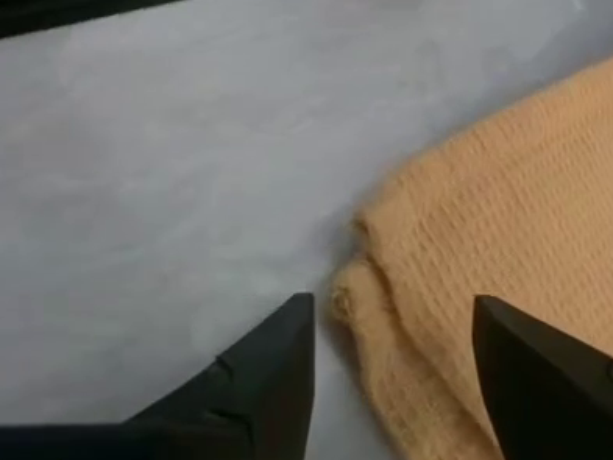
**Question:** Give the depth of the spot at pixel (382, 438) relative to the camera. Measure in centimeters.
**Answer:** The spot at pixel (382, 438) sits about 10.9 centimeters away.

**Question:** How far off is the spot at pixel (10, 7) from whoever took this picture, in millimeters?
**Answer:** Close to 119 millimeters.

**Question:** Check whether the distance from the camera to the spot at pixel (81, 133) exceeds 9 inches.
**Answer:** nope

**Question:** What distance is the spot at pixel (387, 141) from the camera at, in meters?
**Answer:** It's about 0.138 meters away.

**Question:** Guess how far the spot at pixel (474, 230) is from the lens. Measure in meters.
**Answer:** I'd estimate 0.133 meters.

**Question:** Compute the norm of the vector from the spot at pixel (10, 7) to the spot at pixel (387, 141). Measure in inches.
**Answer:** About 3.7 inches apart.

